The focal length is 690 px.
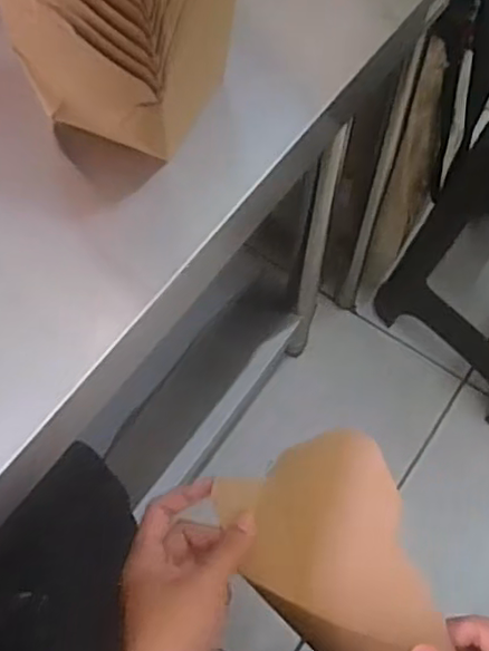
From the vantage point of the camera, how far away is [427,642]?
1.326 feet

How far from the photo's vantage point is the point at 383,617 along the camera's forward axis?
1.377ft

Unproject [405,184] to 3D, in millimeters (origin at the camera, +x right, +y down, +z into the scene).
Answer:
(232, -201, 970)

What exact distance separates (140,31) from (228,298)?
2.464ft

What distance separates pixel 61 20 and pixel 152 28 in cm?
4.6

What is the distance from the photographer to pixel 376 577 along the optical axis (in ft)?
1.405

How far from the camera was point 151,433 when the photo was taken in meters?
1.065

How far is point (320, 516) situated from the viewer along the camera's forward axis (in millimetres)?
458

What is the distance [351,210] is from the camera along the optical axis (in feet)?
3.262

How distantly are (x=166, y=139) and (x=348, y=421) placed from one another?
86.9 cm

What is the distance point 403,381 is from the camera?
48.46 inches

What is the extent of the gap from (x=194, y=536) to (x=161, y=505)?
4.2 cm

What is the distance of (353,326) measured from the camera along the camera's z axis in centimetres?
123.8

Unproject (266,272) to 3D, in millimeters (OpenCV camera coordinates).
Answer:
(37, -85, 1097)

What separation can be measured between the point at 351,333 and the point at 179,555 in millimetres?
802

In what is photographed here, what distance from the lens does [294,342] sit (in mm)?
1225

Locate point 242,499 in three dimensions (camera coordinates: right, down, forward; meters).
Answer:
(0.000, 0.122, 0.480)
